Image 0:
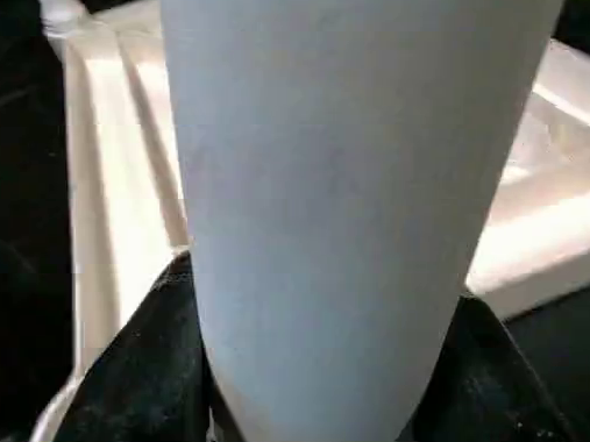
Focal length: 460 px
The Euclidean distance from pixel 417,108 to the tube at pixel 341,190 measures 1 centimetre.
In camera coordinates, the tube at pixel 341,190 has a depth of 5 centimetres.
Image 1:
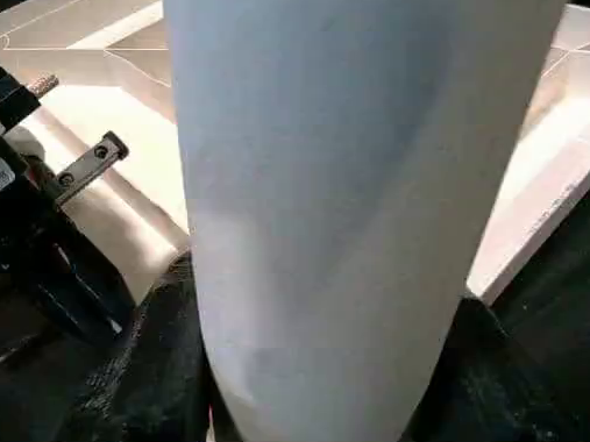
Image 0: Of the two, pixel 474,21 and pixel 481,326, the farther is pixel 481,326.
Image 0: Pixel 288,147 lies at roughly 5 centimetres from the camera.
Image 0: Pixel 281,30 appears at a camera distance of 4 centimetres.
